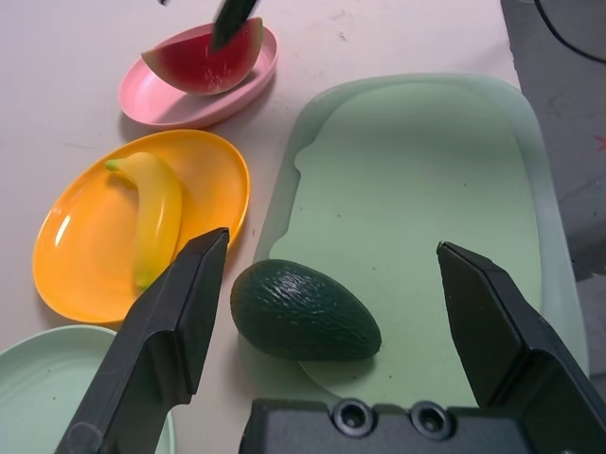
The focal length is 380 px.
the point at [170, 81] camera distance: 39.2cm
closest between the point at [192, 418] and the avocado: the avocado
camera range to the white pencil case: no white pencil case visible
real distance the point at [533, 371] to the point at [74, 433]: 8.9cm
